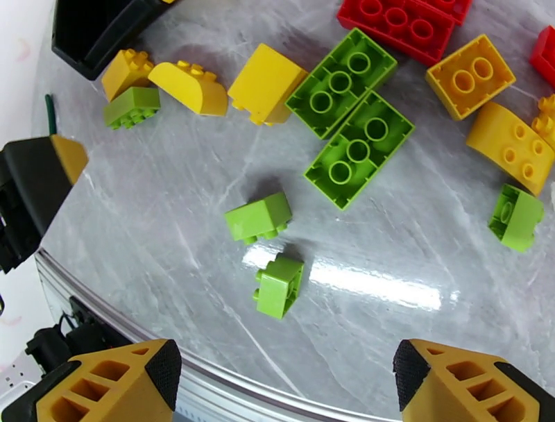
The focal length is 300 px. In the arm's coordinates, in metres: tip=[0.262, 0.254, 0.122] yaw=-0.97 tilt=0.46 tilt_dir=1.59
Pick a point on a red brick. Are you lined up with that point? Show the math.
Red brick: at (399, 25)
Where the gripper would land: (353, 249)
Gap right in the image ~ 0.030 m
Gap up in the image ~ 0.139 m
Image right, in the arm's axes = (cos(yaw), sin(yaw)) = (cos(-0.97), sin(-0.97)) = (0.565, -0.825)
Image up, in the arm's axes = (-sin(yaw), cos(yaw)) = (0.825, 0.565)
Move = gap right * image right + gap up * image up = 0.030 * (0.565, -0.825) + 0.139 * (0.825, 0.565) = (0.132, 0.054) m
Goal = tip + move = (0.262, 0.254) + (0.132, 0.054) = (0.394, 0.308) m
Distance to move = sqrt(0.132**2 + 0.054**2) = 0.143 m
Lined up (within 0.02 m)? 0.143 >= 0.02, so no
